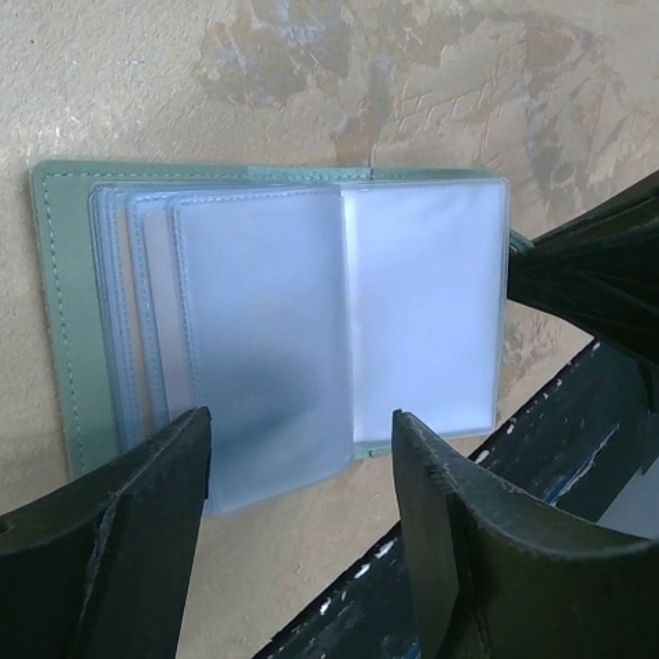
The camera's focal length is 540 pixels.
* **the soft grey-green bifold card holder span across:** 144 millimeters
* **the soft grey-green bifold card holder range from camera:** 161 millimeters
